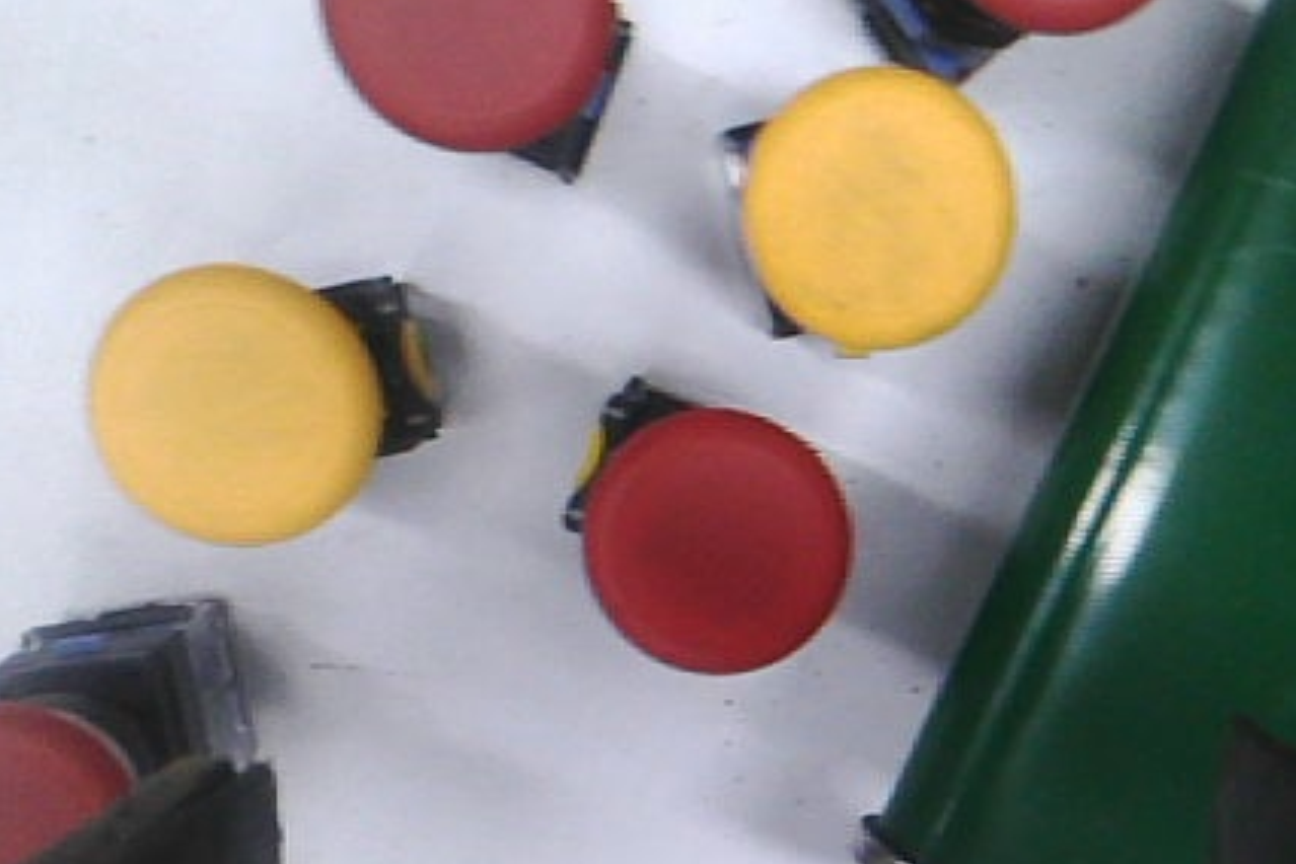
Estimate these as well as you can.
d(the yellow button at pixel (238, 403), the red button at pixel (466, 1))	6.1 cm
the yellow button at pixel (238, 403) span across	3.7 cm
